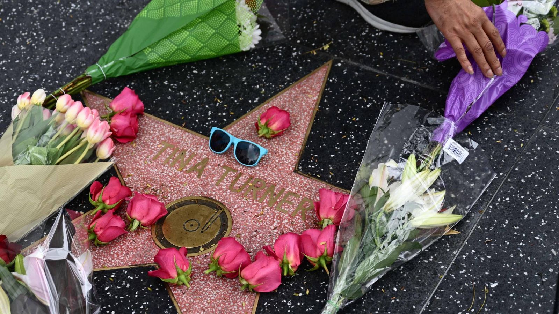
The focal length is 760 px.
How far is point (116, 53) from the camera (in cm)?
214.6
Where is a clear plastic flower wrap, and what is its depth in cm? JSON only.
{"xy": [403, 196], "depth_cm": 161.6}
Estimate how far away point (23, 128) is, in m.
1.77
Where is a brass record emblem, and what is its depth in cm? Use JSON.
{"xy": [193, 225], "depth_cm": 179.3}
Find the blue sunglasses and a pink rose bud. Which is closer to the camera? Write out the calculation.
Blue sunglasses: at (240, 147), depth ≈ 191.7 cm
Pink rose bud: at (318, 246), depth ≈ 164.8 cm
Comparison: 164.8 < 191.7
Closer to the camera: pink rose bud
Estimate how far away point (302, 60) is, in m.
2.23
